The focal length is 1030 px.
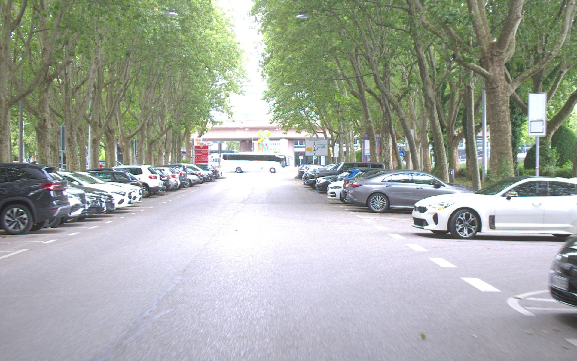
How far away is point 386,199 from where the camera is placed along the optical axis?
33.4 metres

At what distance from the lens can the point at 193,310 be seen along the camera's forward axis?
1071 cm

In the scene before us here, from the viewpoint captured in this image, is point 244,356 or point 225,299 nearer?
point 244,356

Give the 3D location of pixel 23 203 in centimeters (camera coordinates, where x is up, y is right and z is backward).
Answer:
(-62, -607, -2380)

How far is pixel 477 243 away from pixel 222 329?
41.6ft

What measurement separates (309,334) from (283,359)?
1.19 m

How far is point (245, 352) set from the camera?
829 cm

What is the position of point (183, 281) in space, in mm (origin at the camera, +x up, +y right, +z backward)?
(-1345, -1334, -13374)

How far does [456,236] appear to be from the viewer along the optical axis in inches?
921

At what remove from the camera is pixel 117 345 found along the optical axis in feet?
28.4

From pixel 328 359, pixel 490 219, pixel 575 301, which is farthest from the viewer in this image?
pixel 490 219

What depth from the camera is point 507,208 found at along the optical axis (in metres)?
22.0

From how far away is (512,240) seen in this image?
22.7 metres

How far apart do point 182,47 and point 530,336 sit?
56.8m

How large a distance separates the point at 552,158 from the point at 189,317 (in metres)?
47.6

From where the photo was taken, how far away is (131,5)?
137 ft

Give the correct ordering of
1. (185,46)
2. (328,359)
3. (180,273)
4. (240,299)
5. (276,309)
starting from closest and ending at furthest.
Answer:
(328,359), (276,309), (240,299), (180,273), (185,46)

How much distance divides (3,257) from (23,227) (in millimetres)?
5979

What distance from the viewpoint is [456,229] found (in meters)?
21.9

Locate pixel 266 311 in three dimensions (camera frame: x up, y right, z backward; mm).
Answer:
(-1391, -209, -10743)

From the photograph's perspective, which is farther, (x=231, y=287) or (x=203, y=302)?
(x=231, y=287)

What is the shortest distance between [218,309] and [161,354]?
2520mm
